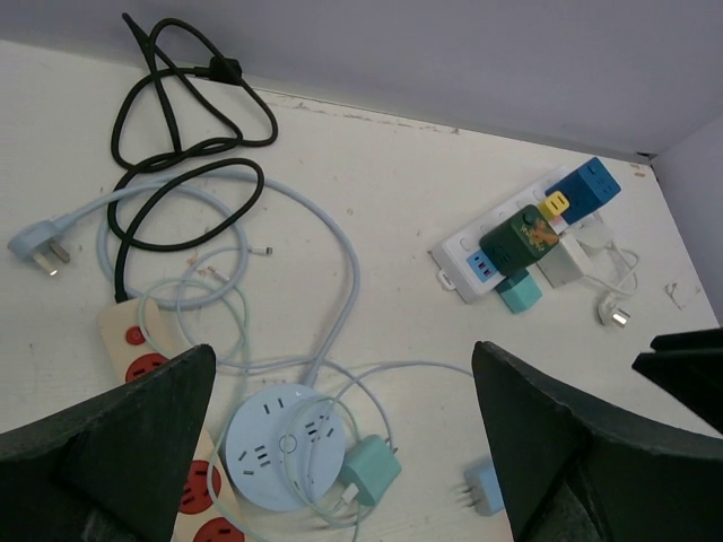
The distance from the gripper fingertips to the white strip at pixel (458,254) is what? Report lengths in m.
0.381 meters.

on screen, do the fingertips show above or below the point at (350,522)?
Above.

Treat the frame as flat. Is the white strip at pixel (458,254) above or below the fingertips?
Above.

